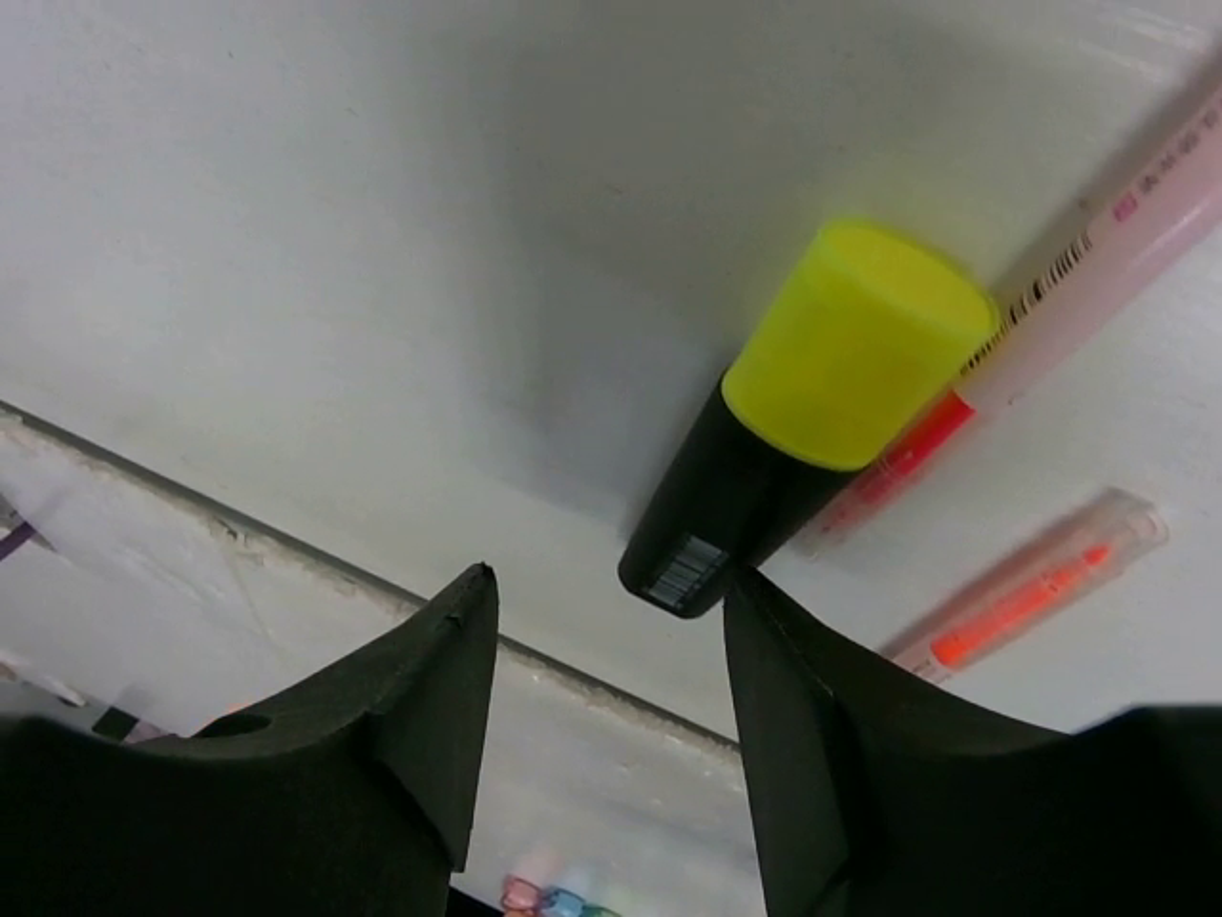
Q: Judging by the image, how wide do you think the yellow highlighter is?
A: 26mm
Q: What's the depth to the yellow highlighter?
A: 95mm
